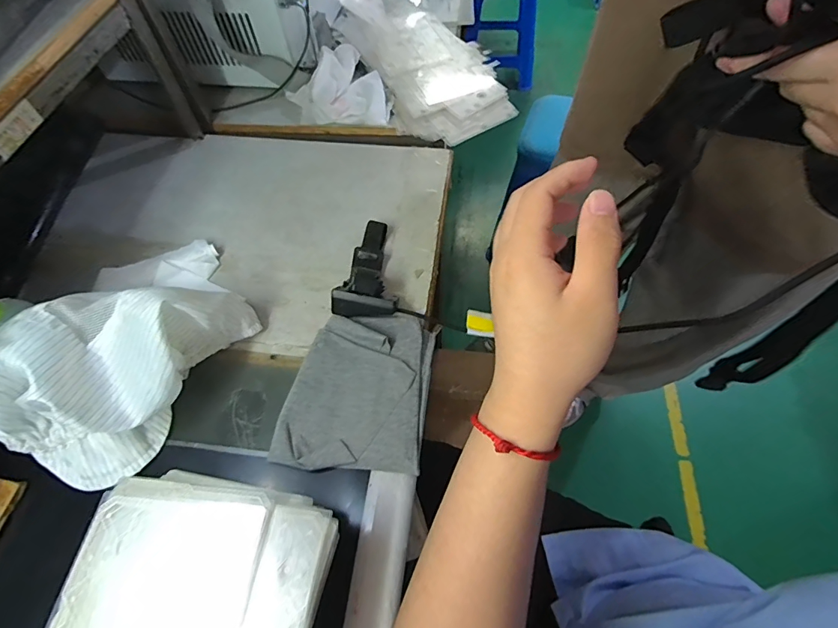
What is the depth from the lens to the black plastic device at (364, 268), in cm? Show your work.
Edge pixels: (370, 220), (370, 316)
Actual size across the view ≈ 11.0 cm
Size in pixels = 316 - 220 = 96 px
Focal length ≈ 420 px
Depth = focal length * actual size / size in pixels = 420 * 11.0 / 96 = 48.1 cm
